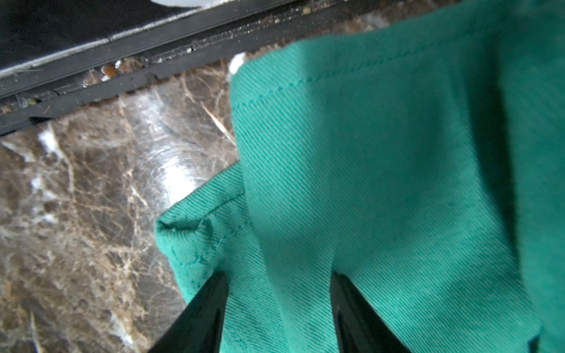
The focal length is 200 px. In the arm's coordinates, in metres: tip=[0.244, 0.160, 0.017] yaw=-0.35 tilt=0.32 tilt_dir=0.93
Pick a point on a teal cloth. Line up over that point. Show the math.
Teal cloth: at (454, 124)
Going straight down, the gripper lands at: (278, 284)
Offset right in the picture ≈ 0.077 m
Offset up in the picture ≈ 0.071 m
Picture right, in the arm's axes = (cos(yaw), sin(yaw)) = (cos(-0.35), sin(-0.35)) = (0.939, -0.343)
Picture up, in the arm's axes = (-sin(yaw), cos(yaw)) = (0.343, 0.939)
Move = offset right × picture right + offset up × picture up = 0.077 × (0.939, -0.343) + 0.071 × (0.343, 0.939) = (0.097, 0.040) m
Target = tip + move = (0.244, 0.160) + (0.097, 0.040) = (0.341, 0.200) m
Distance to move = √(0.097² + 0.040²) = 0.105 m
Lined up to begin with (within 0.02 m)? 0.105 ≥ 0.02, so no
